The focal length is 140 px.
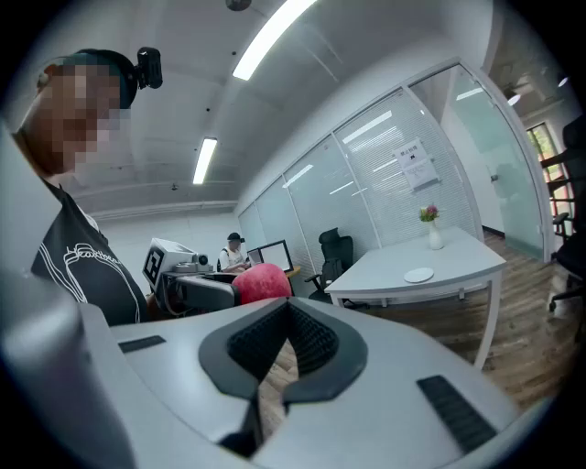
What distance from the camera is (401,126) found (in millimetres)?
1068

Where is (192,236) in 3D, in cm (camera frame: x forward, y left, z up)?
(324.6, 264.2, -13.5)

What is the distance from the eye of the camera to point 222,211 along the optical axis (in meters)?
3.956

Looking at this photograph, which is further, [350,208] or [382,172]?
[350,208]

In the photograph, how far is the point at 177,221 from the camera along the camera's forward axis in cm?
309.2

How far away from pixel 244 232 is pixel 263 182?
167.1 centimetres

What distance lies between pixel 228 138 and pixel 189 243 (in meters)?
2.741

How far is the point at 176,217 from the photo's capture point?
3.098m

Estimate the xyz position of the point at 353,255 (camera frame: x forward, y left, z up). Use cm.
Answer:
(178.5, -85.1, -32.0)

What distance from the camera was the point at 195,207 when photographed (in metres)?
3.159

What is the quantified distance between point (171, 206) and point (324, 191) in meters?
3.444

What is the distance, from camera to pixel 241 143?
2812 mm

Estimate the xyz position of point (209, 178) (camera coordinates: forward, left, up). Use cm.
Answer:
(350.0, 237.0, 154.3)

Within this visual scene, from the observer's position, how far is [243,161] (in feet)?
11.136

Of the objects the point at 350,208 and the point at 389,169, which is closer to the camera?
the point at 389,169

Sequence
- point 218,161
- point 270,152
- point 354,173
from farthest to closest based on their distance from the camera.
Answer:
point 218,161 → point 270,152 → point 354,173

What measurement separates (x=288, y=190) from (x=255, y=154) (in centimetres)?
146.5

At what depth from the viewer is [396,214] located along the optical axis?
1333 millimetres

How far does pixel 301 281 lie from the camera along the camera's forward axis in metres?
2.578

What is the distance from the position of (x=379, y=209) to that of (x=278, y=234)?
6.264ft

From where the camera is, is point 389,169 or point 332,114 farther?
point 332,114

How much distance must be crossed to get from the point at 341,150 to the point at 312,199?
82.3 centimetres

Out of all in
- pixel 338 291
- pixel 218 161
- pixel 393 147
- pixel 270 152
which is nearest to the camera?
pixel 338 291
